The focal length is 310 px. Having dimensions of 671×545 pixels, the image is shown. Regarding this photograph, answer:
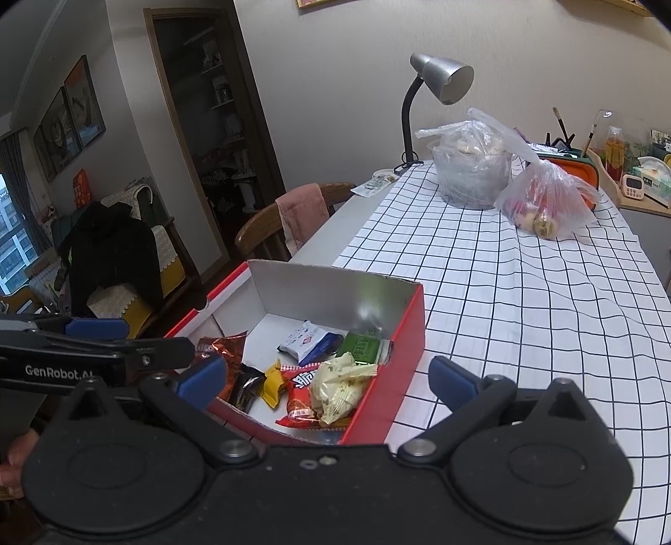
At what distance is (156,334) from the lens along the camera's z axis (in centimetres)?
176.6

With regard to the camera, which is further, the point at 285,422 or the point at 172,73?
the point at 172,73

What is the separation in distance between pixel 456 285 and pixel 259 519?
20.00 inches

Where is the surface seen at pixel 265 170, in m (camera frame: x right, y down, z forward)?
(-0.619, -1.099, 2.823)

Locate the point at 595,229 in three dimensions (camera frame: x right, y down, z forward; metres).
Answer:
(0.611, -0.128, 0.515)

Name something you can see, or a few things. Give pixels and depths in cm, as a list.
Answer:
- pale yellow packet (339, 385): 26.5 cm

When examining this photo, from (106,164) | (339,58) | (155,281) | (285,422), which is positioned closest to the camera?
(285,422)

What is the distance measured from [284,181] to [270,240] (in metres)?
0.57

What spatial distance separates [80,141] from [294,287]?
281.6 cm

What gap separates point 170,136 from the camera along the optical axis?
1798 millimetres

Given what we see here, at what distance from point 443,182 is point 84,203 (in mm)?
3044

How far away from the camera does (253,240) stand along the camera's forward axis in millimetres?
868

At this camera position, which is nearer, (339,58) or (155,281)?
(339,58)

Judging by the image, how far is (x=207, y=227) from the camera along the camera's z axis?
223.9cm

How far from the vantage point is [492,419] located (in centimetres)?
7.0

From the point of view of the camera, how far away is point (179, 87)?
8.344ft

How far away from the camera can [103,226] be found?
145.1 centimetres

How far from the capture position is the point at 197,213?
2134mm
